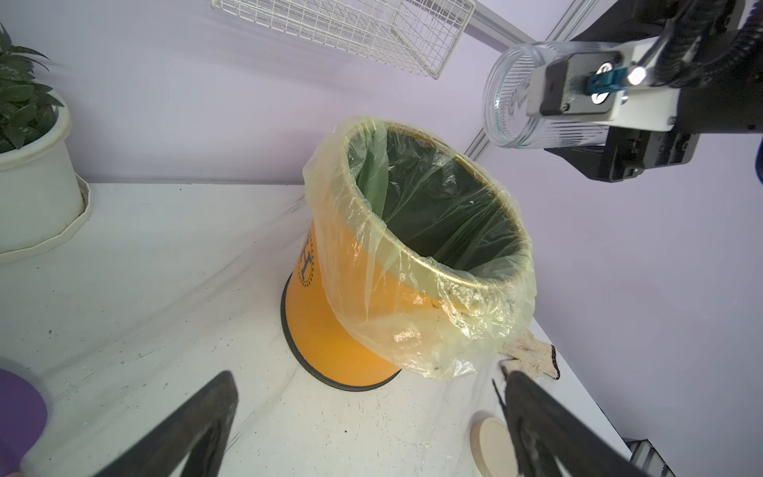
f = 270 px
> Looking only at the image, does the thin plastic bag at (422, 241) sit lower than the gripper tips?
No
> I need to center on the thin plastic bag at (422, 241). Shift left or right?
Right
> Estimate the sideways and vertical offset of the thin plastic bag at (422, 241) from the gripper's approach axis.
Right 7.6 centimetres and down 11.8 centimetres
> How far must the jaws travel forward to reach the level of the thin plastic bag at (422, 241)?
~32.3 centimetres
